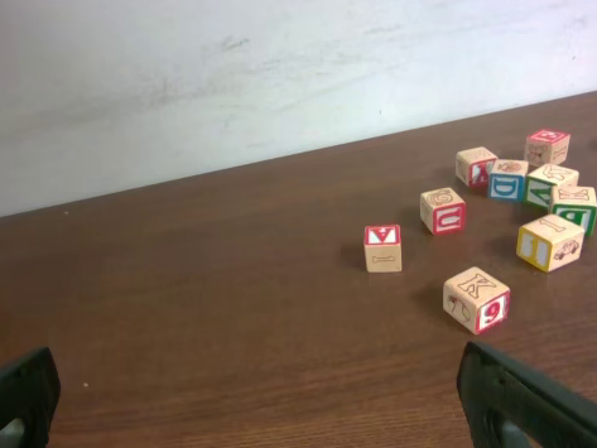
How far in front of the tool tip does the green-marked cube near [576, 207] sit along the tool axis, ignoring sideways offset? around 234 millimetres
Left or right: which way must the jaws travel to line up with the green-marked cube near [576, 207]? right
